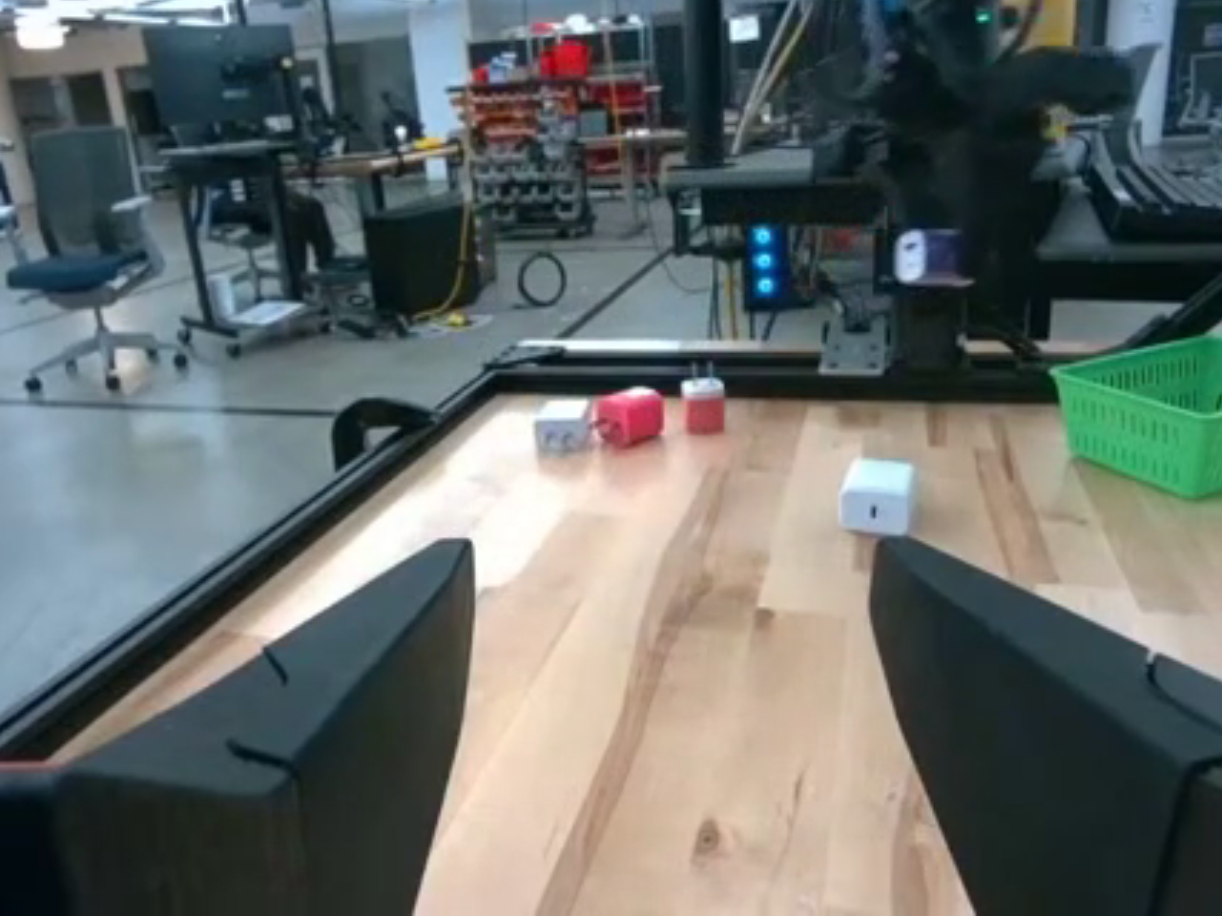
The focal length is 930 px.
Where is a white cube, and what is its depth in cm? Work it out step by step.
Location: (882, 482)
Endpoints: (842, 496), (914, 496)
Size in the image = 914 - 842 = 72 px
Physical size: about 3.8 cm
Distance = focal length * physical size / size in the image = 930 * 3.8 / 72 = 49.1 cm
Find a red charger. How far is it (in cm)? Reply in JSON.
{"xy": [628, 413], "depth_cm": 67.4}
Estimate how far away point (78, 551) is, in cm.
256.8
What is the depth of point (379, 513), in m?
0.60
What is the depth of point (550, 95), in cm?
473.3
